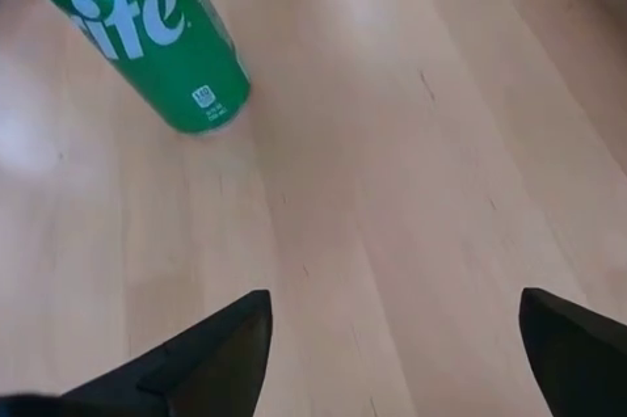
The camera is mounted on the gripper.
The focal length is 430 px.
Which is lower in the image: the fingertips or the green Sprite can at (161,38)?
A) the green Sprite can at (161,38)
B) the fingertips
B) the fingertips

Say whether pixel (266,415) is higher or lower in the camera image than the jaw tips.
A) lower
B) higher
A) lower

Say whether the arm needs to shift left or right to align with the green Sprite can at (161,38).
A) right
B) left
B) left

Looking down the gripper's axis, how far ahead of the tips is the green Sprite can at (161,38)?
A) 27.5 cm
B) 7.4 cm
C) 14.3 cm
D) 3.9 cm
C) 14.3 cm

